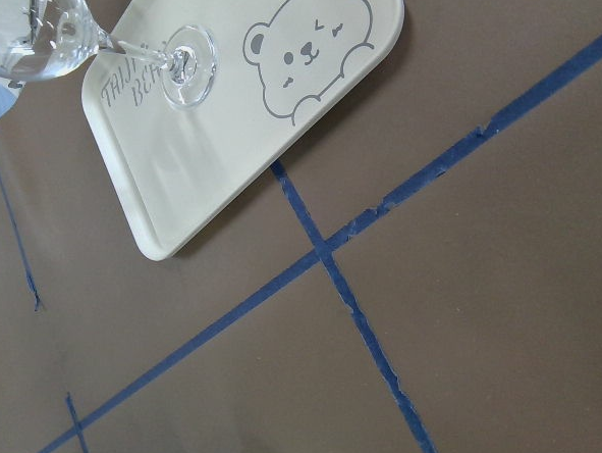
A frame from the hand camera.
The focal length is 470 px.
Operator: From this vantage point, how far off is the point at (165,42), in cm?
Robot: 42.1 cm
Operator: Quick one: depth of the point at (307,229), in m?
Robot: 0.341 m
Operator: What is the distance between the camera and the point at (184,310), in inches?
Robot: 16.6 in
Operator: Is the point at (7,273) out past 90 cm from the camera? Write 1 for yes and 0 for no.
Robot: 0
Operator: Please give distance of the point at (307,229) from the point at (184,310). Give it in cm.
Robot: 15.4 cm
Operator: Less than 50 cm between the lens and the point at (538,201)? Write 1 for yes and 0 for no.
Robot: 1
